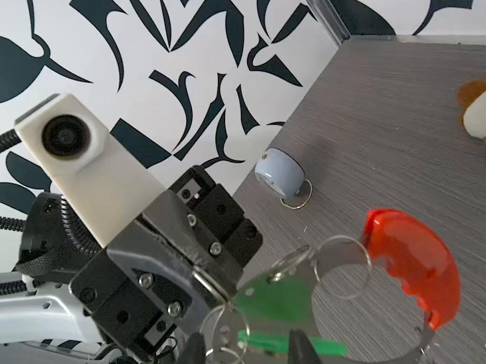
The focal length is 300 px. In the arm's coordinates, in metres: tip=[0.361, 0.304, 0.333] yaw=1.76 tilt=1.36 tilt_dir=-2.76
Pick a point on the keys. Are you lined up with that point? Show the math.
Keys: at (292, 344)
Where the gripper would land if lowered vertically: (271, 356)
Gap right in the image ≈ 0.017 m
Gap up in the image ≈ -0.003 m
Image right, in the arm's axes = (cos(yaw), sin(yaw)) = (cos(1.76), sin(1.76)) = (-0.188, 0.982)
Image up, in the arm's axes = (-sin(yaw), cos(yaw)) = (-0.982, -0.188)
Move = gap right × image right + gap up × image up = 0.017 × (-0.188, 0.982) + (-0.003) × (-0.982, -0.188) = (0.000, 0.017) m
New position = tip + move = (0.361, 0.304) + (0.000, 0.017) = (0.361, 0.321) m
Length of the move = √(0.000² + 0.017²) = 0.017 m
Lined up (within 0.02 m)? 0.017 < 0.02, so yes
